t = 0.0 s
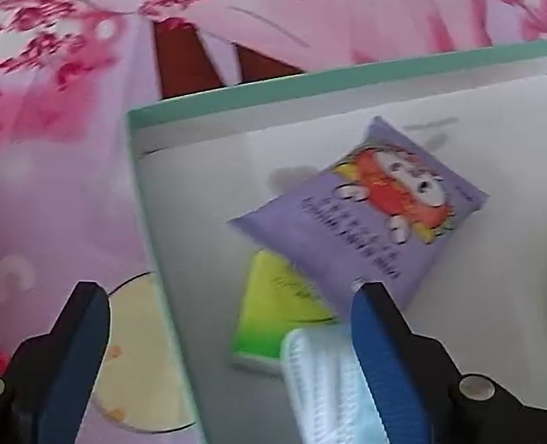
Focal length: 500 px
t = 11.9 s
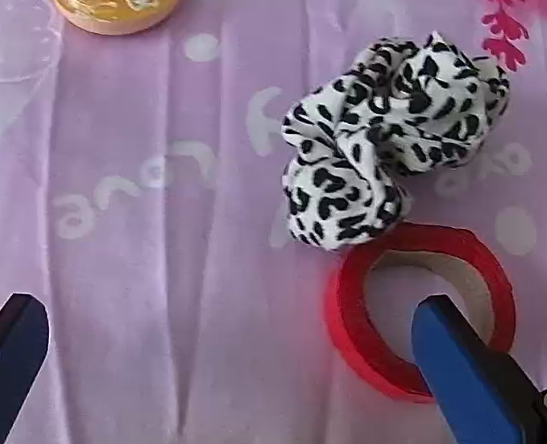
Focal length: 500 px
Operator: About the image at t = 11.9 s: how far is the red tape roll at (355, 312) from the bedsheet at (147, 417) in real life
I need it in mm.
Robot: 63
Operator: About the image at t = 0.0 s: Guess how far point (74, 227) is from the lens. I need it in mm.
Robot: 205
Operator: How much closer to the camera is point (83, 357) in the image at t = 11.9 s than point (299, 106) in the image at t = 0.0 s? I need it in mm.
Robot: 113
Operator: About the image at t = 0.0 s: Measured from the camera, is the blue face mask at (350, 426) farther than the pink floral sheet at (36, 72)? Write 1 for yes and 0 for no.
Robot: 0
